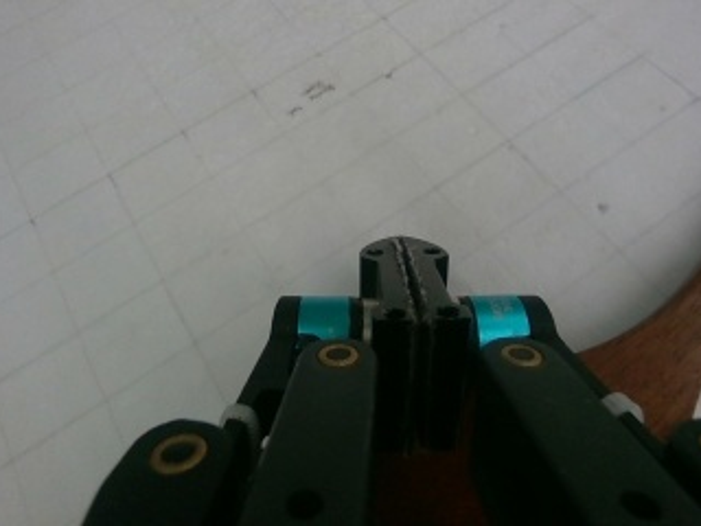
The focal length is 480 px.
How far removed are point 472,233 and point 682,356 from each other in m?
0.049

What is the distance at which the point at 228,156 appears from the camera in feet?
0.431

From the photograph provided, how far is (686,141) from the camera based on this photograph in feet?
0.389

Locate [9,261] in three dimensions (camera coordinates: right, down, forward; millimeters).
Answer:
(-91, 0, 126)

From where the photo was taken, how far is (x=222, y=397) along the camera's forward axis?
0.106 m

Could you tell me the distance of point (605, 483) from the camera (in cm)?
4.5

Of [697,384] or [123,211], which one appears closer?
[697,384]

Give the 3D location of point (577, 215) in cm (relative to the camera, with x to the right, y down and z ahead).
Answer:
(5.4, -1.1, 11.4)

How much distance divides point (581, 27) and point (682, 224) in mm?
65

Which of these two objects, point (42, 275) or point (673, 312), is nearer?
point (673, 312)

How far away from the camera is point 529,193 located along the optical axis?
0.117m

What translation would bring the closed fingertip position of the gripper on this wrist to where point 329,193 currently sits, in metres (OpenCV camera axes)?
(-0.014, -0.024, 0.011)

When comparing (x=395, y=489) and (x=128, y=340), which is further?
(x=128, y=340)

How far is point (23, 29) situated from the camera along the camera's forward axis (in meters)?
0.162

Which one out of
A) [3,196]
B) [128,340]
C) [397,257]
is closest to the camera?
[397,257]

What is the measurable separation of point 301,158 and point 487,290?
0.195 feet

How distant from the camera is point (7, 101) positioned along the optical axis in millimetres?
149

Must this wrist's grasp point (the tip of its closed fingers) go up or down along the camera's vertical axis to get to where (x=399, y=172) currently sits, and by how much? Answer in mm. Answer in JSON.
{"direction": "up", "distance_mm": 30}

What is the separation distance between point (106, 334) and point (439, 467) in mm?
83

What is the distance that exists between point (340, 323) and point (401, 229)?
4.8 cm

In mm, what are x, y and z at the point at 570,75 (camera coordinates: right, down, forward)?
(60, -51, 130)

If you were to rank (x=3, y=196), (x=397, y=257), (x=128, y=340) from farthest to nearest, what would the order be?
1. (x=3, y=196)
2. (x=128, y=340)
3. (x=397, y=257)

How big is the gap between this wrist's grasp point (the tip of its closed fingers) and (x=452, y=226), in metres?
0.022

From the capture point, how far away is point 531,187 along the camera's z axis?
0.387 ft

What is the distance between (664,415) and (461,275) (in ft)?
0.155

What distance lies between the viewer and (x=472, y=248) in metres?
0.113

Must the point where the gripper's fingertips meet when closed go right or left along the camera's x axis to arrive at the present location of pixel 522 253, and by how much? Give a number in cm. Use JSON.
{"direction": "right", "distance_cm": 3.2}
